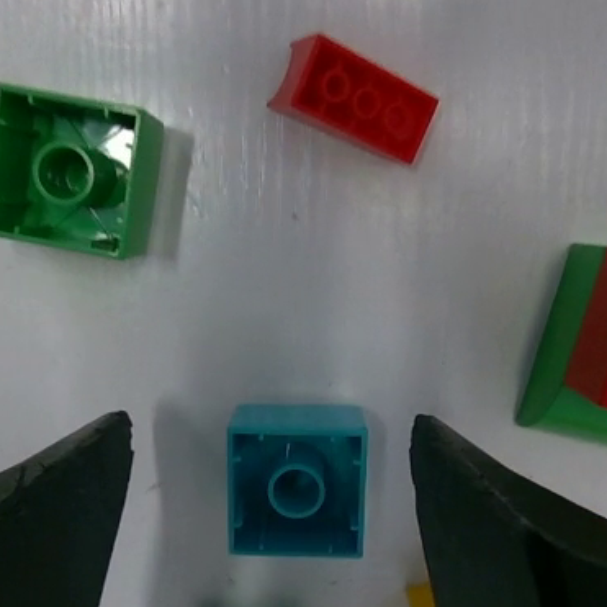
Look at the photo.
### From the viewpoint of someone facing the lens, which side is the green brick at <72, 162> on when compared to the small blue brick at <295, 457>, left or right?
right

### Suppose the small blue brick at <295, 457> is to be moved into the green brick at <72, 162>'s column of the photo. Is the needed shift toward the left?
yes

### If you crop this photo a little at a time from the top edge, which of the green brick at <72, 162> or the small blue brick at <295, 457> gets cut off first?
the green brick

